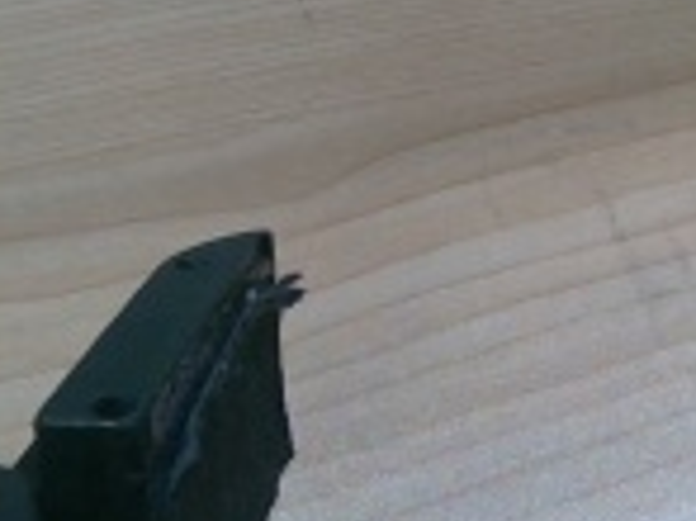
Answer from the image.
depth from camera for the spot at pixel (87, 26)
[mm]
210

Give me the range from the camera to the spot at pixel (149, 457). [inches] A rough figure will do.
3

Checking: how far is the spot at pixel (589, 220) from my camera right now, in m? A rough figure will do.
0.17

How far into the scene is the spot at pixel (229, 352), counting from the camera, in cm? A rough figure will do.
9

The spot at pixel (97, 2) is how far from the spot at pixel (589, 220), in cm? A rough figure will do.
11

